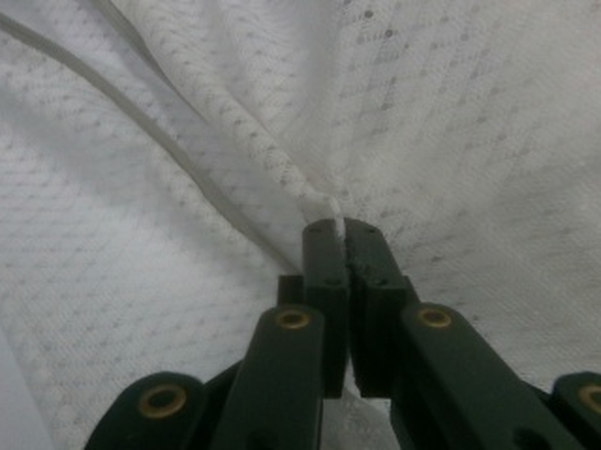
(1) I'd like the distance from the camera to point (136, 323). Use cm. A rough figure will do. Spell it out.
Solution: twelve centimetres
(2) How far off is point (96, 57) from whoever took this picture, in cm? A rough figure will do. Spell it out.
Solution: seventeen centimetres
(3) So how far is point (96, 57) from point (303, 246), in cm? A rough figure will do. Spell it out.
Solution: thirteen centimetres
(4) As seen in the photo, which lies farther from the camera: point (303, 246) or point (200, 345)?
Solution: point (200, 345)
(5) Point (156, 222) and point (554, 270): distance, in cm? A rough figure will do. Spell it out.
Solution: thirteen centimetres
(6) I want to know how far point (554, 270) is from the camera. Use cm. A rough figure will do. Spell it out.
Solution: thirteen centimetres
(7) How far is point (412, 128) from me, looking through this camera, in cm? A rough figure will do. Spell it out.
Solution: fourteen centimetres
(8) depth of point (156, 222)
Use cm. A rough figure will do. Spell it out.
Solution: fourteen centimetres
